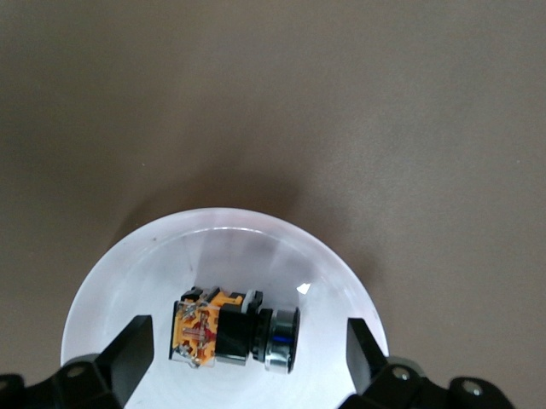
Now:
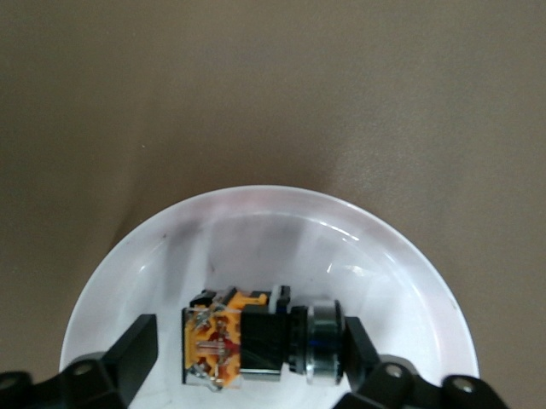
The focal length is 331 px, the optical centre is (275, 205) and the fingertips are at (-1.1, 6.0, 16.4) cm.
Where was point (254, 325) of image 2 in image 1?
[229, 320]
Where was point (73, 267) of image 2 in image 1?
[78, 257]
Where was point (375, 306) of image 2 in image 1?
[325, 315]
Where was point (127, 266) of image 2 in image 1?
[122, 261]
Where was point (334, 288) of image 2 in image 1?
[296, 297]
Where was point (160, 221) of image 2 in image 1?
[152, 228]
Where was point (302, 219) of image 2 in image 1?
[276, 240]
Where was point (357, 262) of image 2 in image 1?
[315, 279]
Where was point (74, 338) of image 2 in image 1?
[77, 319]
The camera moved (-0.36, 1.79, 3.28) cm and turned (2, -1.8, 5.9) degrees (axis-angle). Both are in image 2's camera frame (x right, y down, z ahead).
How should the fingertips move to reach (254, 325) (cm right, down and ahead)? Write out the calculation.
Match in image 1: (229, 320)
Lens distortion: small, but there's too little parallax to triangulate reliably
Depth by eye ≈ 13.3 cm
Right of the camera = (x - centre x) × depth / focal length = (254 - 275) × 13.3 / 331 = -0.8 cm
Down from the camera = (y - centre y) × depth / focal length = (325 - 205) × 13.3 / 331 = 4.8 cm
From the fingertips = (right, down, depth) - fingertips = (-0.8, 4.8, 13.3) - (-1.1, 6.0, 16.4) = (0.3, -1.2, -3.1) cm
Would closing now pinch that exact spot? maybe
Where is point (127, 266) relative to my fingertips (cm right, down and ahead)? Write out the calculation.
Match in image 1: (122, 261)
Lens distortion: small
With the camera's turn undone = (122, 261) rotated by (-2, 1.8, -5.9) degrees = (140, 287)
Parallax in y = 287 - 266 = 21 px
Pixels from centre = 287 - 205 = 82 px
Depth = (focal length × move down - pixels from centre × move ahead) / parallax = (331 × 1.79 - 82 × 3.28) / 21 = (592.49 - 268.96) / 21 = 323.53 / 21 = 15.4 cm
Right of the camera = (x - centre x) × depth / focal length = (127 - 275) × 15.4 / 331 = -6.9 cm
Down from the camera = (y - centre y) × depth / focal length = (266 - 205) × 15.4 / 331 = 2.8 cm
From the fingertips = (right, down, depth) - fingertips = (-6.9, 2.8, 15.4) - (-1.1, 6.0, 16.4) = (-5.8, -3.2, -1.0) cm
Would closing now pinch that exact spot? no
